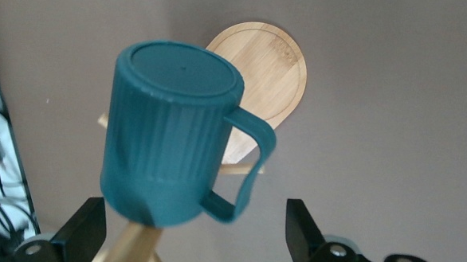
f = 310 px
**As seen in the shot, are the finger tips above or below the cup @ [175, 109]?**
below

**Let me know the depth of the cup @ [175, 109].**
157 millimeters

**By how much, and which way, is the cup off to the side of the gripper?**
9 millimeters left

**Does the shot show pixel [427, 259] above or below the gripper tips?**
below

